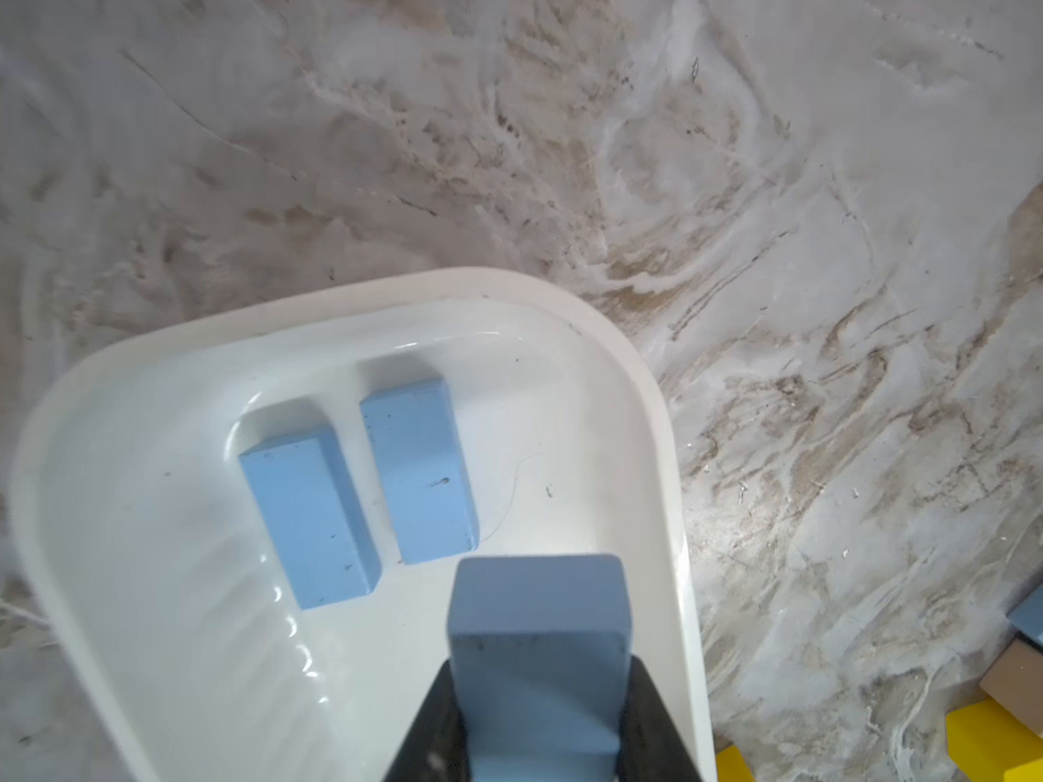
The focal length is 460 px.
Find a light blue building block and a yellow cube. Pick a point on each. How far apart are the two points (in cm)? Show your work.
Light blue building block: at (540, 628), depth ≈ 7.1 cm
Yellow cube: at (1010, 761), depth ≈ 21.0 cm
Offset in the image plane ≈ 24.4 cm
Depth offset = 21.0 - 7.1 = 13.9 cm
Distance = √(offset in the image plane² + depth offset²) = √(24.4² + 13.9²) = 28.1 cm
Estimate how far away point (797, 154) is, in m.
0.16
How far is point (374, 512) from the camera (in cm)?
18.0
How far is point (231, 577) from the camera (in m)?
0.17
